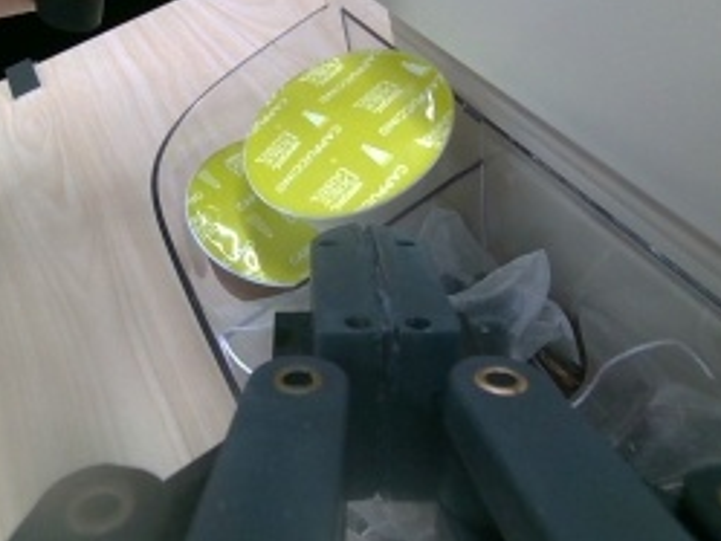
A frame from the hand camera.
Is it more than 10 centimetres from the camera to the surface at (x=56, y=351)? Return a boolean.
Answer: true
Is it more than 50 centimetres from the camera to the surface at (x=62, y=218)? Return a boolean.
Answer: false
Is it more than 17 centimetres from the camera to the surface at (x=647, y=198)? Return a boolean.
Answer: false
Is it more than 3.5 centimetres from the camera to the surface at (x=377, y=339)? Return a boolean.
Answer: true
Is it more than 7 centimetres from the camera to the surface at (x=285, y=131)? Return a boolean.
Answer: true
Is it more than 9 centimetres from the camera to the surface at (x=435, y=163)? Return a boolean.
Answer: true
